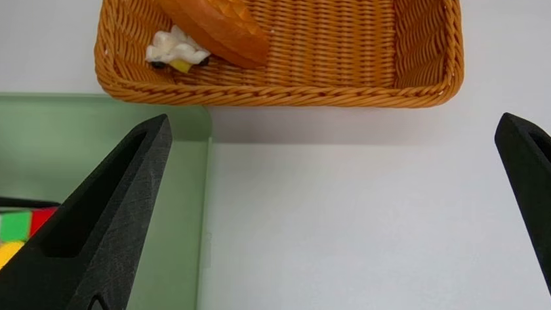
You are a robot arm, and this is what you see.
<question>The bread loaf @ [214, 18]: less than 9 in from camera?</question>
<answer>No.</answer>
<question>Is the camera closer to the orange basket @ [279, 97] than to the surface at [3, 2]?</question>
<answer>Yes.</answer>
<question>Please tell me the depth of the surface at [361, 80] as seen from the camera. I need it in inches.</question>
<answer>~16.3 in.</answer>
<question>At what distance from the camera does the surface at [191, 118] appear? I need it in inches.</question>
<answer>~16.4 in.</answer>
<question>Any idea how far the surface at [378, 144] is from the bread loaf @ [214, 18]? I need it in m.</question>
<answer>~0.191 m.</answer>
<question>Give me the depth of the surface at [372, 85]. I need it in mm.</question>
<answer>~411 mm.</answer>
